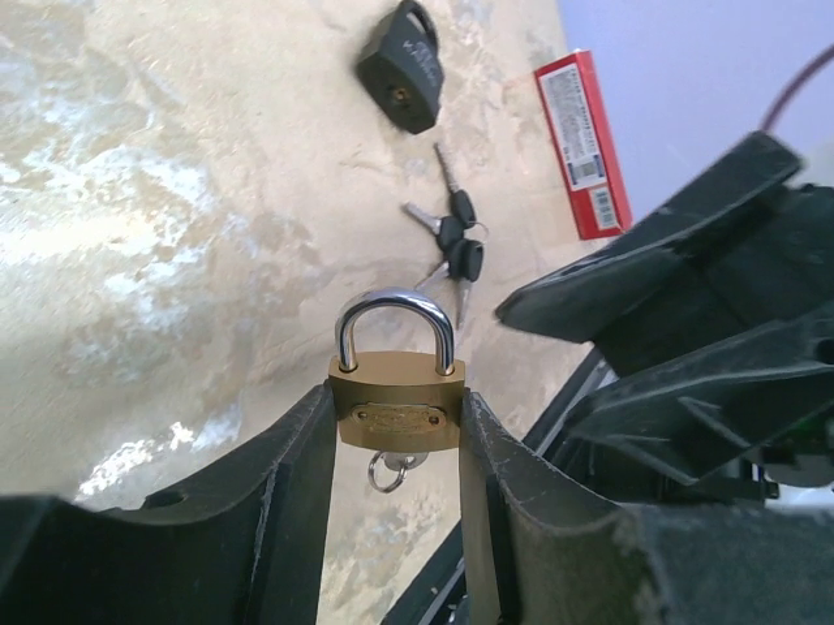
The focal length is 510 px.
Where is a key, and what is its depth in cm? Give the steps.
Pixel: (461, 207)
Edge pixels: (434, 145), (469, 226)
Span in pixels = sqrt((469 - 434)^2 + (226 - 145)^2) = 88 px
Real span: about 6.2 cm
Depth = focal length * real span / span in pixels = 510 * 6.2 / 88 = 35.9 cm
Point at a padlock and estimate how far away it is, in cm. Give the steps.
Pixel: (398, 400)
Edge pixels: (331, 363), (464, 377)
Span in pixels = sqrt((464 - 331)^2 + (377 - 363)^2) = 134 px
Real span: about 3.6 cm
Depth = focal length * real span / span in pixels = 510 * 3.6 / 134 = 13.7 cm
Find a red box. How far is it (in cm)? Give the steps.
Pixel: (568, 87)
Edge pixels: (561, 59), (605, 236)
Span in pixels = sqrt((605 - 561)^2 + (236 - 59)^2) = 182 px
Real span: about 18.4 cm
Depth = focal length * real span / span in pixels = 510 * 18.4 / 182 = 51.6 cm
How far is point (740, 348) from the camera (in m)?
0.149
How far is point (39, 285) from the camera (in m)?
0.164
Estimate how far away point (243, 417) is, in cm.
21.8
